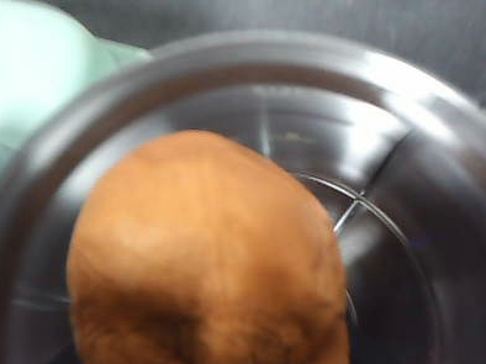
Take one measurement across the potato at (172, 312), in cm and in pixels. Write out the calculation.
Physical span ≈ 4.3 cm
Edge pixels: (70, 312), (345, 312)
Span in the image = 345 − 70 = 275 px
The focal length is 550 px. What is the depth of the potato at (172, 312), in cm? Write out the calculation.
Distance from the camera = focal length × physical span ÷ span in the image = 550 × 4.3 ÷ 275 = 8.6 cm
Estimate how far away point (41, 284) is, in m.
0.148
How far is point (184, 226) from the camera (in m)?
0.080
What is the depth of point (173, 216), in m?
0.081
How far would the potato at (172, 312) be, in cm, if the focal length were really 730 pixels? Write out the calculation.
Distance from the camera = focal length × physical span ÷ span in the image = 730 × 4.3 ÷ 275 = 11.4 cm
